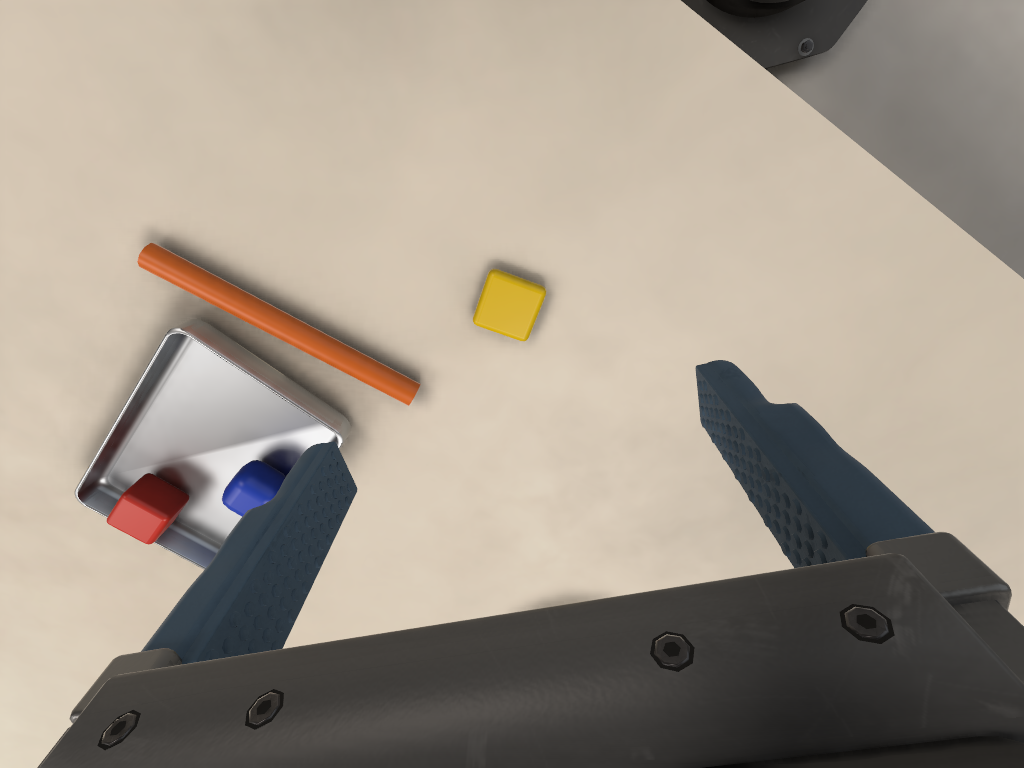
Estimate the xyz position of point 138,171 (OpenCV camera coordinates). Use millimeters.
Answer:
(-204, -116, 272)

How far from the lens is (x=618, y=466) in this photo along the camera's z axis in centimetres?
35.0

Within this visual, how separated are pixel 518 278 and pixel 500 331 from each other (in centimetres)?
3.3

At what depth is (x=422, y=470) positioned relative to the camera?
0.354 metres

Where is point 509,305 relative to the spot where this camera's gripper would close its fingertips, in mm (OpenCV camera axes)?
(-2, -61, 136)

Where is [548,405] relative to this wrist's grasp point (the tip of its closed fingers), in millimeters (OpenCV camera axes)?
(23, 0, 176)

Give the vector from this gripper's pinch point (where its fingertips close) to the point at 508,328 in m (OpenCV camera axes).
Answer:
(-0.003, -0.048, 0.143)

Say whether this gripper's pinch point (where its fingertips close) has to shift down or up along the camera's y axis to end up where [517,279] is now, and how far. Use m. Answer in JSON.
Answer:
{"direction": "up", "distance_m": 0.075}

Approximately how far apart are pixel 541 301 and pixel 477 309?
3.8 centimetres

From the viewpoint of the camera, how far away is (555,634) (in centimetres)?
6.1

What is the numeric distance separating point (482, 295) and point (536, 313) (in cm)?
3.3

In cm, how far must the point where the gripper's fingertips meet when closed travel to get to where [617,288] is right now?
17.0

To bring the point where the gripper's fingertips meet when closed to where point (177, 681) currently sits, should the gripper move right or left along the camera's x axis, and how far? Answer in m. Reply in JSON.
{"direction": "left", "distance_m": 0.048}

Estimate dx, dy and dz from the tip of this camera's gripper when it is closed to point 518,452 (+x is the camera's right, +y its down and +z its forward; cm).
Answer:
(0.4, 3.3, 19.3)

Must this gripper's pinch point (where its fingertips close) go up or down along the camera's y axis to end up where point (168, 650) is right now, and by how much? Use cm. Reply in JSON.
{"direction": "down", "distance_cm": 3.3}

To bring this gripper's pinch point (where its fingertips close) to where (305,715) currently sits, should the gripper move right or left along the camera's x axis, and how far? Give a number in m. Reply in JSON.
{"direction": "left", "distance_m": 0.026}

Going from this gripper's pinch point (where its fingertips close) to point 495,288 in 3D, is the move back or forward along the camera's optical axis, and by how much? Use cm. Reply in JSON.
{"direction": "forward", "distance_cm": 13.2}

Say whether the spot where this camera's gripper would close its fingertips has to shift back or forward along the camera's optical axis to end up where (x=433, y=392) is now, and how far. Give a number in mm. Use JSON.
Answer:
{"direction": "forward", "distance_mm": 173}

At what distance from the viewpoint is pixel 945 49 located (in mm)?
886

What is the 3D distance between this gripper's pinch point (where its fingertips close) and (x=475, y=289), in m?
0.161
